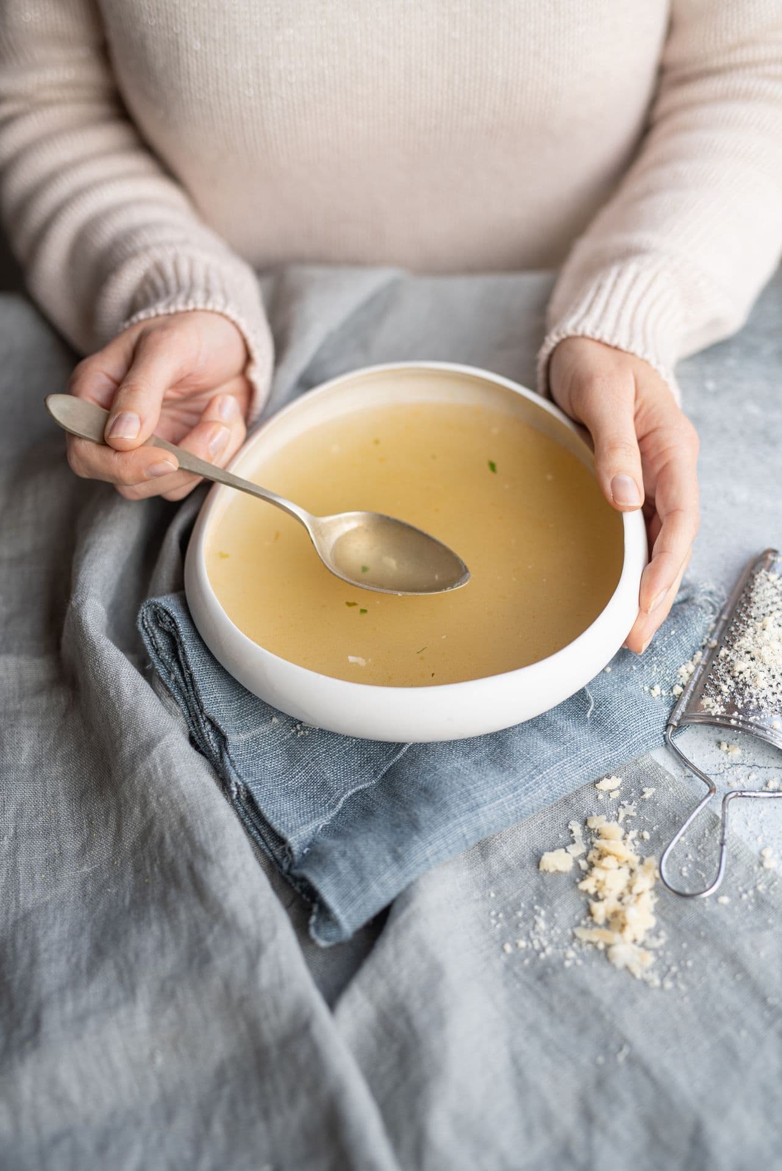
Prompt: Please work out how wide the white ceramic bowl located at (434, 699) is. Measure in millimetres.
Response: 162

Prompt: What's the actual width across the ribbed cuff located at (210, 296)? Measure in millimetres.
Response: 84

